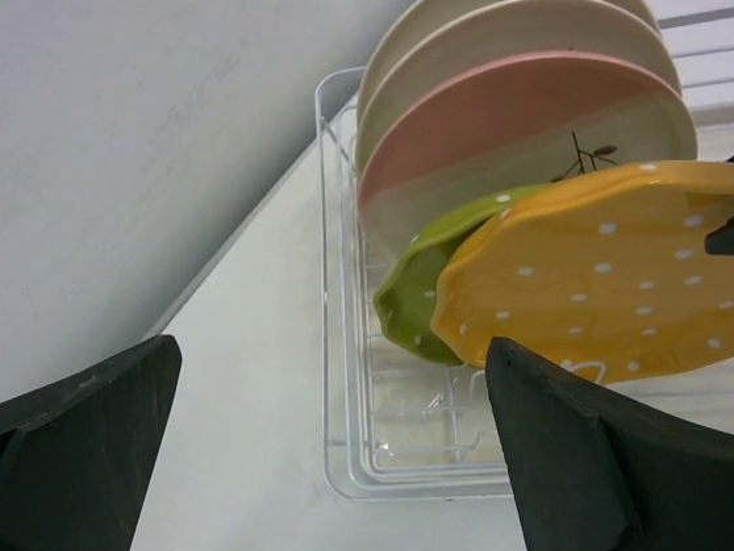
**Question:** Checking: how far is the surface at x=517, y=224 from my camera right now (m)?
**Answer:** 0.232 m

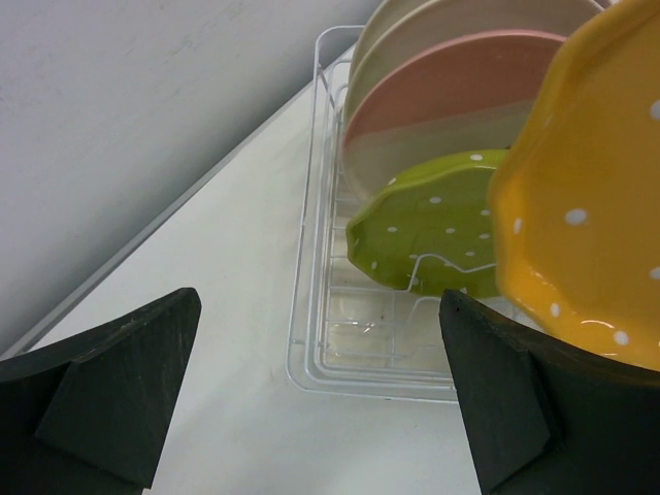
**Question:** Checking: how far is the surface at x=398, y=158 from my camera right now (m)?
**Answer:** 0.319 m

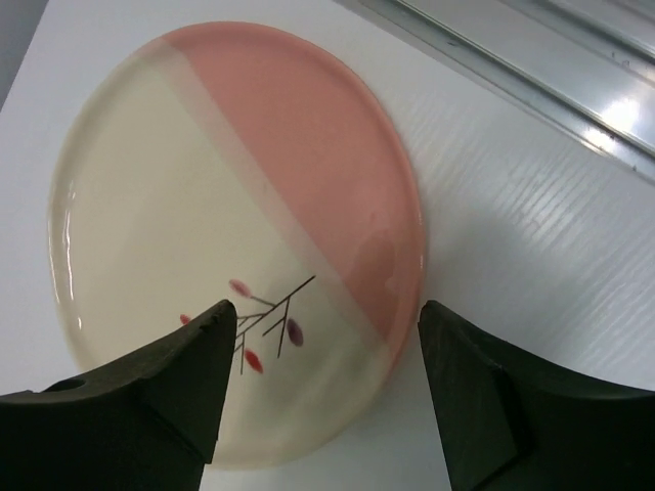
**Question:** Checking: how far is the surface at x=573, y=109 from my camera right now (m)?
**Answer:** 0.150 m

